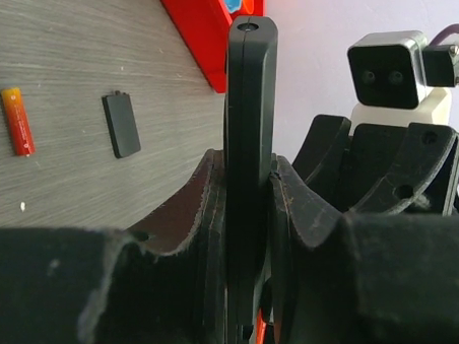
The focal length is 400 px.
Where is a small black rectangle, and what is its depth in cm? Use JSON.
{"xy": [120, 118], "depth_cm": 35.9}
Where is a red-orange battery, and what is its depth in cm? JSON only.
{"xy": [11, 95], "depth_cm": 24.2}
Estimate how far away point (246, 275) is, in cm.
11.8
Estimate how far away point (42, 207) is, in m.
0.260
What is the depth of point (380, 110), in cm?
24.6
